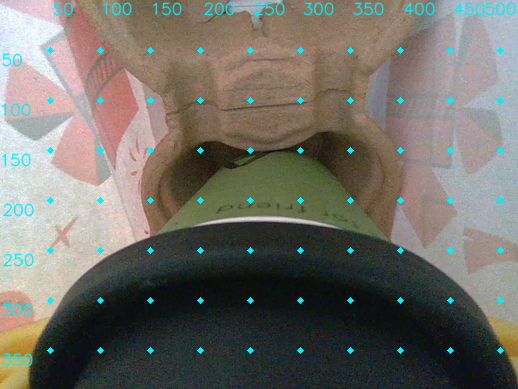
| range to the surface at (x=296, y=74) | 0.113 m |
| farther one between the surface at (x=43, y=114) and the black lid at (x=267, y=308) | the surface at (x=43, y=114) |
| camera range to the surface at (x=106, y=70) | 0.138 m |
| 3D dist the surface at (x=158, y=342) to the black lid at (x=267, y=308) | 0.019 m |
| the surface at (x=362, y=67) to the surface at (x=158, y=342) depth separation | 0.063 m |
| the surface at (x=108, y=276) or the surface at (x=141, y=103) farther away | the surface at (x=141, y=103) |
